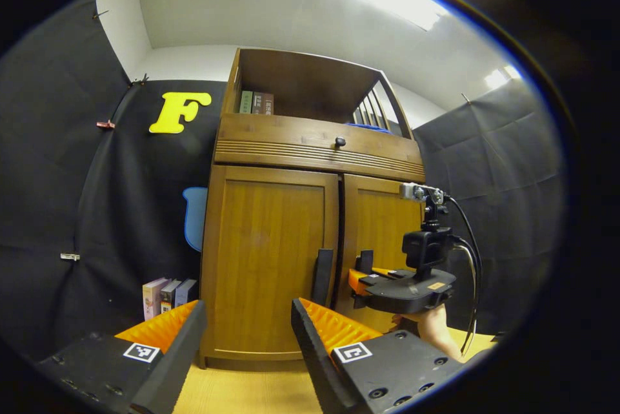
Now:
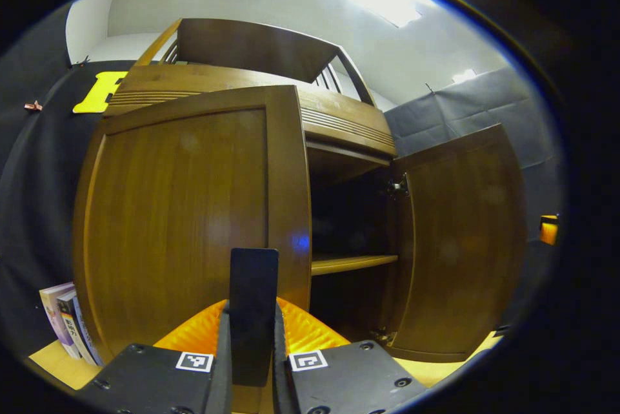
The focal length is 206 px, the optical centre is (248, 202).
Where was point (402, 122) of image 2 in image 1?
[444, 133]
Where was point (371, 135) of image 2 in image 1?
[405, 168]
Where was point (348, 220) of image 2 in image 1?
hidden
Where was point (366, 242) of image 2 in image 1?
hidden
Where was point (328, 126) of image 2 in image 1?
[371, 165]
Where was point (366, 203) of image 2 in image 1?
hidden
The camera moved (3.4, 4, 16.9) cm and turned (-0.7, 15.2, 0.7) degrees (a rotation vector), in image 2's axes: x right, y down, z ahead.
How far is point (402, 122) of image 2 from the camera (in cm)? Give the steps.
Match in image 1: (444, 133)
Lens distortion: too large to triangulate
Depth ≈ 97.0 cm
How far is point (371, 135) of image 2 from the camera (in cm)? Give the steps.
Match in image 1: (405, 168)
Lens distortion: too large to triangulate
Depth ≈ 34.0 cm
